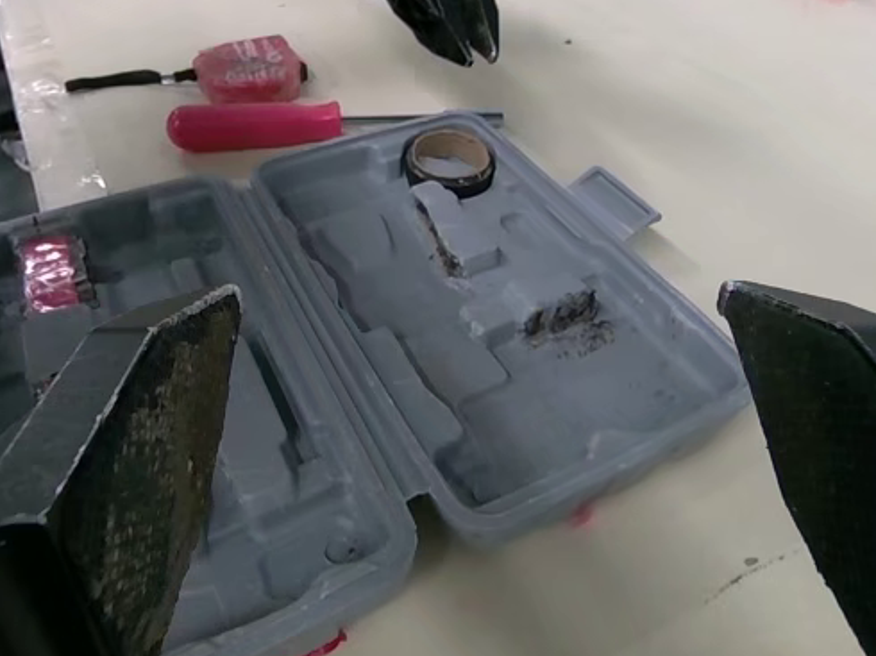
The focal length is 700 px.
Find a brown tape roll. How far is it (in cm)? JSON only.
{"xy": [446, 177], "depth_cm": 31.4}
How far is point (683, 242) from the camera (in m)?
0.294
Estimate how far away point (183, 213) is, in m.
0.297
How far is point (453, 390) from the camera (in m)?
0.234
